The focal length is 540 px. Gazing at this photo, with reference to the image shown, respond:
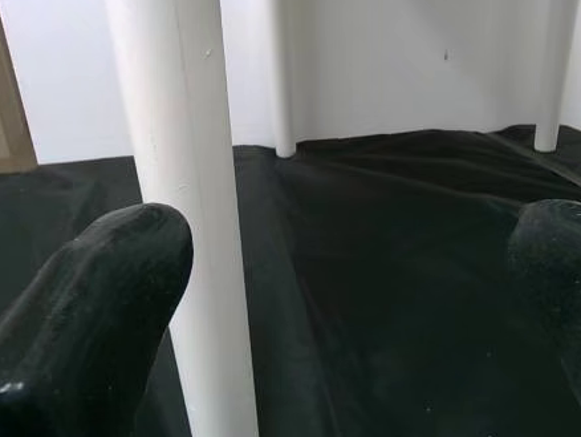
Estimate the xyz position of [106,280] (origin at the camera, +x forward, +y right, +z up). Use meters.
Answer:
(0.071, -0.024, -0.008)

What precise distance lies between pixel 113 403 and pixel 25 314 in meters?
0.016

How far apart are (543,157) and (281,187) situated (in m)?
0.312

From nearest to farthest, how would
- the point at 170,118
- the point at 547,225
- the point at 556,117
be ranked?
1. the point at 547,225
2. the point at 170,118
3. the point at 556,117

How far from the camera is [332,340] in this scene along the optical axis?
0.346 meters

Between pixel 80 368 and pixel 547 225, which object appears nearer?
pixel 80 368

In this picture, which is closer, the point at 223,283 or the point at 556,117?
the point at 223,283

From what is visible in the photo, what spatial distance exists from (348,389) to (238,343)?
124 mm

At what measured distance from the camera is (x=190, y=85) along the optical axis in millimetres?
162

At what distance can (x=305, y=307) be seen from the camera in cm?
38.0

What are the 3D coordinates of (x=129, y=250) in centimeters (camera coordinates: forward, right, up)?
(7.9, -2.3, -0.5)

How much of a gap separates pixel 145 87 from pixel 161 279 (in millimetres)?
90

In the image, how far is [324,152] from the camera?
682 millimetres

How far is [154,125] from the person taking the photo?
164 mm

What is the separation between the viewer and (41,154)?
0.636 meters

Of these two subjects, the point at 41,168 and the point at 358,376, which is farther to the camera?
the point at 41,168

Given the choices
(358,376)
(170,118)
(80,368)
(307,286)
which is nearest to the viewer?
(80,368)

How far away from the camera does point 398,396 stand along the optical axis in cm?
30.0

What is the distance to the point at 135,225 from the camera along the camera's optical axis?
86 millimetres

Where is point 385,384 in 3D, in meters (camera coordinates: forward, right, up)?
(0.309, 0.054, -0.094)

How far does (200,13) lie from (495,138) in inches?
23.72

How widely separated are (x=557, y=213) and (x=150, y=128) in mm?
119

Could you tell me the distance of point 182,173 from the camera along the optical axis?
0.556ft
